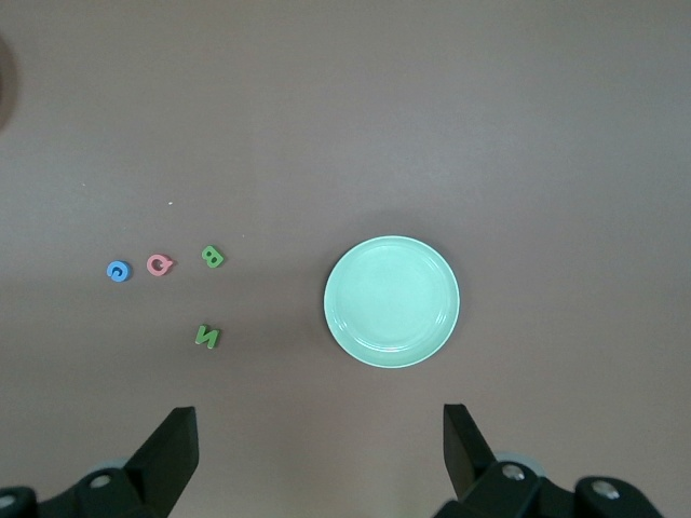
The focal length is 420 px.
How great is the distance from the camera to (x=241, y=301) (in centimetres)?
64.0

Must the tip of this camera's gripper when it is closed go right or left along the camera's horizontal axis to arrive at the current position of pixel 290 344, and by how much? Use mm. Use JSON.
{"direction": "left", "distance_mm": 77}

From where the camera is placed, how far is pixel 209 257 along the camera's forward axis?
62.9 cm

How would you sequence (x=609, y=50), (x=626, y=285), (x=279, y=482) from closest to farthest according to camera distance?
(x=609, y=50)
(x=626, y=285)
(x=279, y=482)

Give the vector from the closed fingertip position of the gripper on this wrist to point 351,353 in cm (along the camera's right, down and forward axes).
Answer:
(1.6, 7.8, 45.9)

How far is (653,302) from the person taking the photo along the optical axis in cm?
62.4

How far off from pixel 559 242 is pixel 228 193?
496mm

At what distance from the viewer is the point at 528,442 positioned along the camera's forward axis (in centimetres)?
65.6

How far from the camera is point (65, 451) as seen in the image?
26.69 inches

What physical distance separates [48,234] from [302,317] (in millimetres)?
410

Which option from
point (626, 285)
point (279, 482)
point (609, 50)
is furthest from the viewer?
point (279, 482)

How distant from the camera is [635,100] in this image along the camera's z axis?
1.921 ft

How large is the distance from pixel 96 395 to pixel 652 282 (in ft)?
2.890

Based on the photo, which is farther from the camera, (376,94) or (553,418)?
(553,418)

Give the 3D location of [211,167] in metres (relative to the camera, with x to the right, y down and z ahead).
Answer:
(-0.202, -0.137, 0.615)

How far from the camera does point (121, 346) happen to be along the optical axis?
65.4cm

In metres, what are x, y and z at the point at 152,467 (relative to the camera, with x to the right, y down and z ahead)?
(-0.054, 0.057, 0.114)

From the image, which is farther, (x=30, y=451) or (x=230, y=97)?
(x=30, y=451)

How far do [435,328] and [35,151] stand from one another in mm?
655

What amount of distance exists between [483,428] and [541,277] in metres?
0.254

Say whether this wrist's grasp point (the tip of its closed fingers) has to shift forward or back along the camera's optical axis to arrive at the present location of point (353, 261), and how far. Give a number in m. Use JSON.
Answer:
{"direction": "forward", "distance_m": 0.454}

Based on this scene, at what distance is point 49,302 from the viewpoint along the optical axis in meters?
0.647

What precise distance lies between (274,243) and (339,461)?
363 mm

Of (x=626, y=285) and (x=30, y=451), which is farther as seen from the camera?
(x=30, y=451)

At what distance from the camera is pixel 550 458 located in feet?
2.161

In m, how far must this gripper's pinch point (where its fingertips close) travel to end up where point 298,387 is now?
0.515

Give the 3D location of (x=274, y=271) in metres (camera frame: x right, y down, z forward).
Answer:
(-0.111, 0.016, 0.633)
